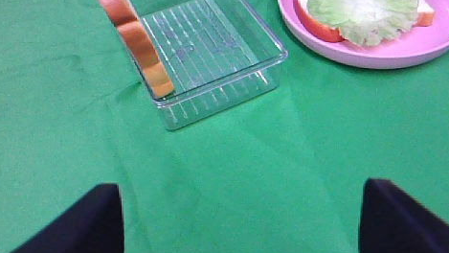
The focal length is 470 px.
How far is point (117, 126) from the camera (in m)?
0.451
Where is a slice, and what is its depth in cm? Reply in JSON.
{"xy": [321, 30], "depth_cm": 49.2}
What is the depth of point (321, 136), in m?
0.433
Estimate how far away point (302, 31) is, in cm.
48.5
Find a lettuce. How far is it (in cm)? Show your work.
Location: (368, 3)
Edges: (308, 2), (416, 10)
Apparent size = sqrt((416 - 308)^2 + (10 - 2)^2) = 108 px
Real size ≈ 11.3 cm
Depth = focal length * real size / apparent size = 470 * 11.3 / 108 = 49.2 cm
